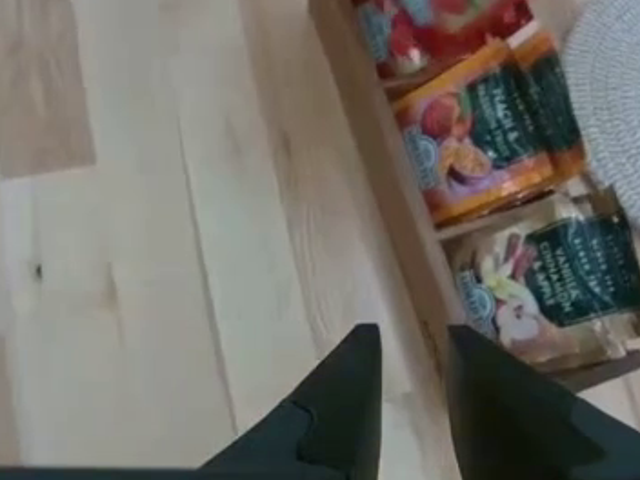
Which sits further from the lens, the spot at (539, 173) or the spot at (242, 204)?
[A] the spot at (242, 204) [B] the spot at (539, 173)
A
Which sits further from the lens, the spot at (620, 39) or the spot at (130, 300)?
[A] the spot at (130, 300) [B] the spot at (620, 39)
B
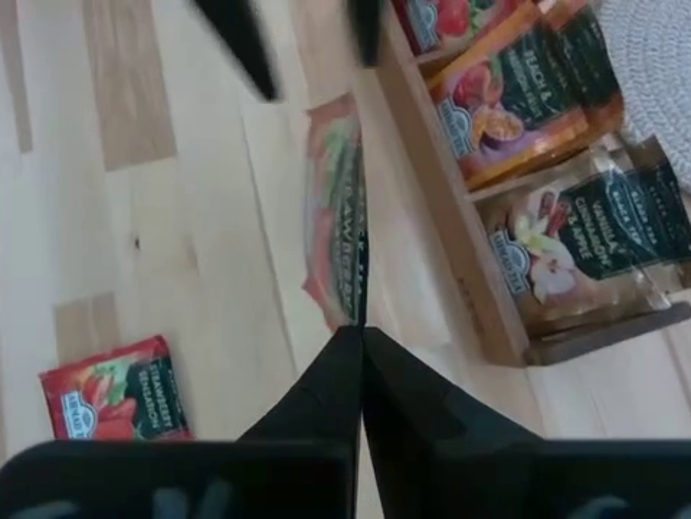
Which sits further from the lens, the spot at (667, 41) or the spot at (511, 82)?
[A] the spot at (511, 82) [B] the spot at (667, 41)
B
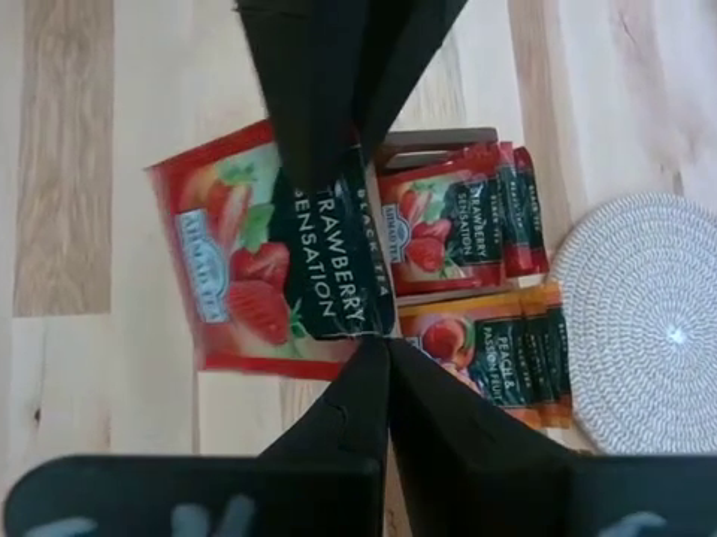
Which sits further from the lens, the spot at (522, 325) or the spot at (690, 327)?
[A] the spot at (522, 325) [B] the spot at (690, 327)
B
